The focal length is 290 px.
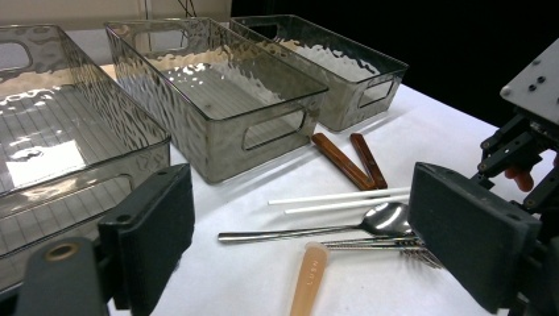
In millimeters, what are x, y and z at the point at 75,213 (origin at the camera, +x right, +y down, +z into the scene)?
(-165, 45, 229)

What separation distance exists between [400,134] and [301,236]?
254 millimetres

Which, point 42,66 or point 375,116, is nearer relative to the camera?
point 42,66

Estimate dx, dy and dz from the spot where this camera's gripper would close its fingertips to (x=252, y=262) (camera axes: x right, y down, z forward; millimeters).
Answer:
(-31, 75, 112)

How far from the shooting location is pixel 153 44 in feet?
1.376

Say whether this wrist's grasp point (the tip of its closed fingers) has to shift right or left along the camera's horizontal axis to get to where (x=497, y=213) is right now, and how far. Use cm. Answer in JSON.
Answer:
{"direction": "right", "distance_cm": 4.1}

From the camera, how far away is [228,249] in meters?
0.230

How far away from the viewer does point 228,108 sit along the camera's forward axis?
1.288 feet

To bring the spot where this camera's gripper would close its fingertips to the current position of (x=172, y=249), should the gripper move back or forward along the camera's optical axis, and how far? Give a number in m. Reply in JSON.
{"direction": "back", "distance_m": 0.035}

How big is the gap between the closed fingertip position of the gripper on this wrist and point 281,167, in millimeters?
206

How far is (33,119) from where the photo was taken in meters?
0.307

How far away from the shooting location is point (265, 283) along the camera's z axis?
0.214 metres

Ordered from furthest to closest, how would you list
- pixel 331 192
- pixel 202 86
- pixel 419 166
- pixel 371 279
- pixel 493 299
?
1. pixel 202 86
2. pixel 331 192
3. pixel 371 279
4. pixel 419 166
5. pixel 493 299

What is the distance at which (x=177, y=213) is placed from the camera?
0.081m

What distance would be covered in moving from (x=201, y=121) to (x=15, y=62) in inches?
10.19

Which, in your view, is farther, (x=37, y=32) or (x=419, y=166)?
(x=37, y=32)

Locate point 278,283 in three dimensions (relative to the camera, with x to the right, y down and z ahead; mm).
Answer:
(-1, 95, 216)

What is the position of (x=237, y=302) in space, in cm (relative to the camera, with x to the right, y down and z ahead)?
(-2.9, 10.1, 20.0)

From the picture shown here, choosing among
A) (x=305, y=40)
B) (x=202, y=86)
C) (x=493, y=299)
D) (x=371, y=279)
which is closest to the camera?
(x=493, y=299)

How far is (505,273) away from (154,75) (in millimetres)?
306

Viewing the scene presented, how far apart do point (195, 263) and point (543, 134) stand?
0.983 feet

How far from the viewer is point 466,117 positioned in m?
0.512

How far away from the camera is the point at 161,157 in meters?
0.209

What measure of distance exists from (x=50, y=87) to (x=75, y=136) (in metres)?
0.114

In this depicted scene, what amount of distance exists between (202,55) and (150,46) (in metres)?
0.084

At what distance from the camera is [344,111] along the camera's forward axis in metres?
0.370

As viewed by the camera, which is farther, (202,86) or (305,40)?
(305,40)
